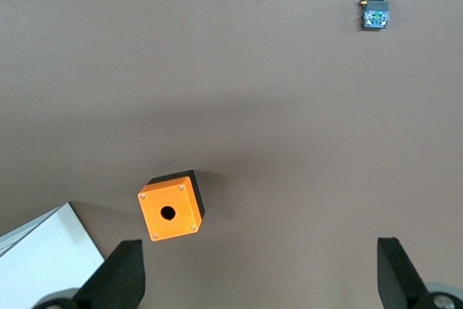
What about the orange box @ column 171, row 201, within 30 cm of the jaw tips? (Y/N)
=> N
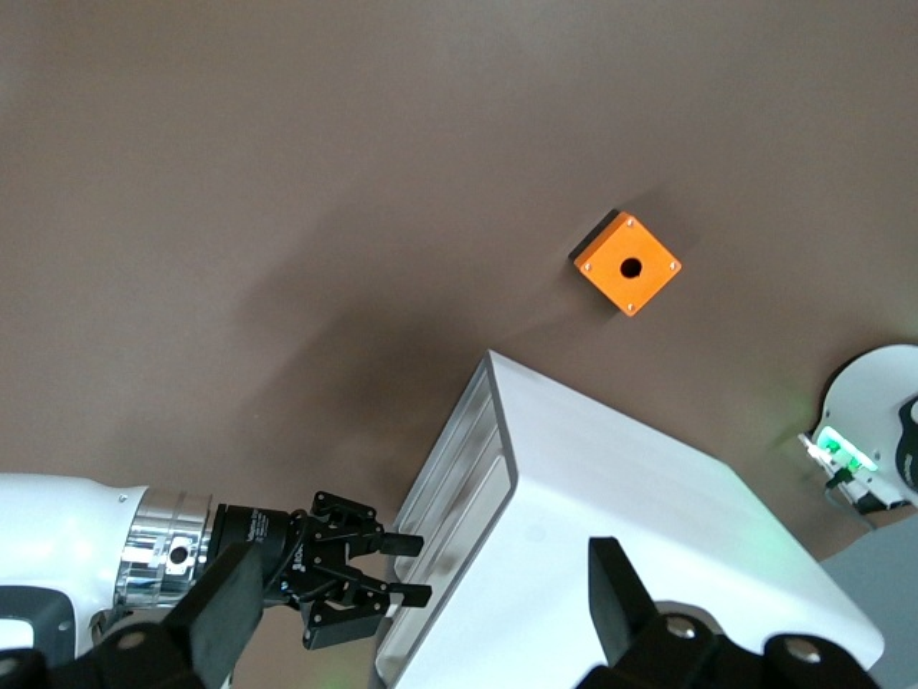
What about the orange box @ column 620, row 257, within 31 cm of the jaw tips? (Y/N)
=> N
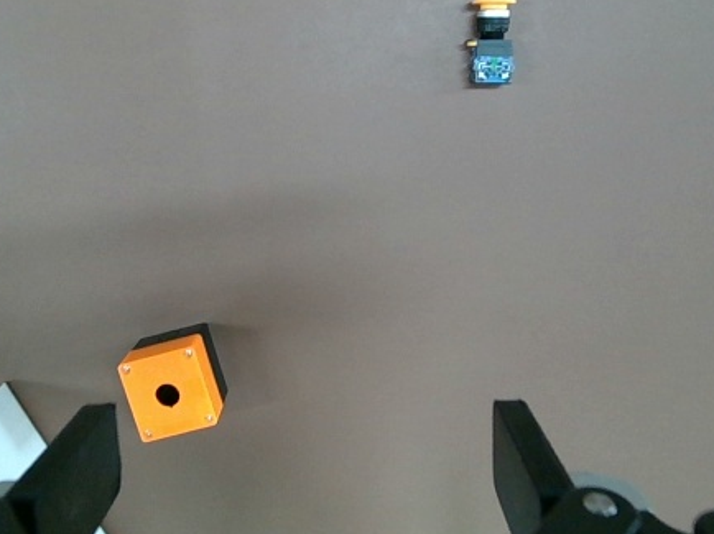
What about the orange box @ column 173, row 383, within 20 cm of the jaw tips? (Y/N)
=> N
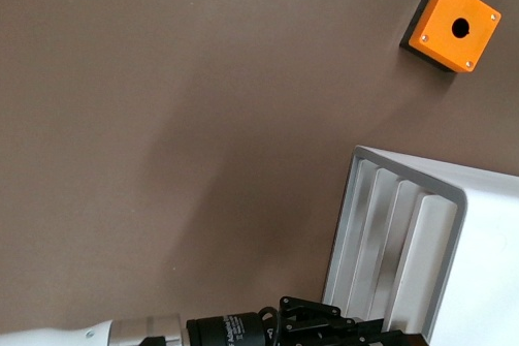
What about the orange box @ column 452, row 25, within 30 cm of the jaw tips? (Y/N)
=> N
